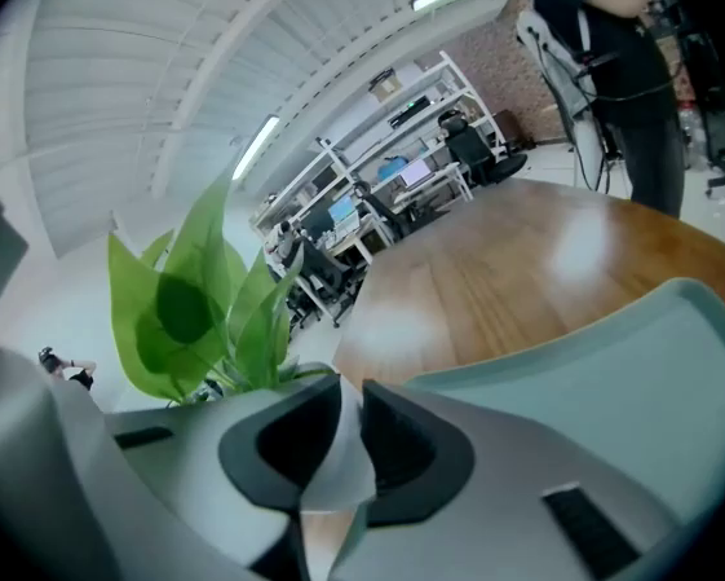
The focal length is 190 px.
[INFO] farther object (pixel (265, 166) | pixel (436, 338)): pixel (265, 166)
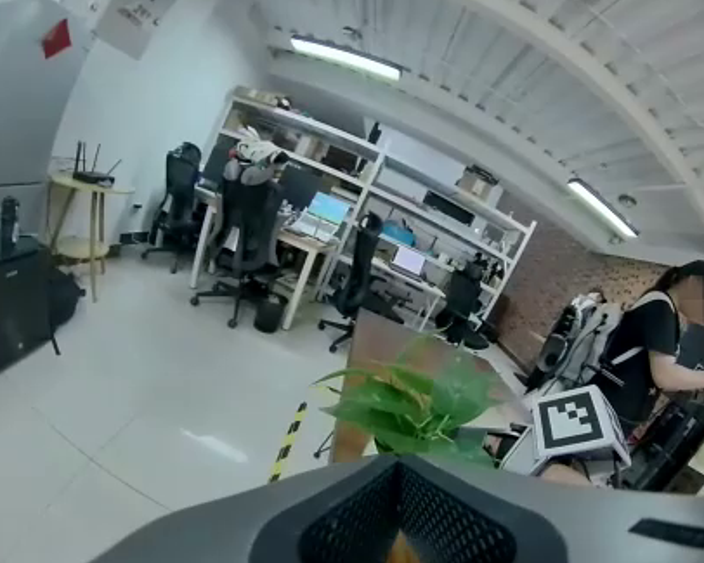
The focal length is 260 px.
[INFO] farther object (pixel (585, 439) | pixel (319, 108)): pixel (319, 108)
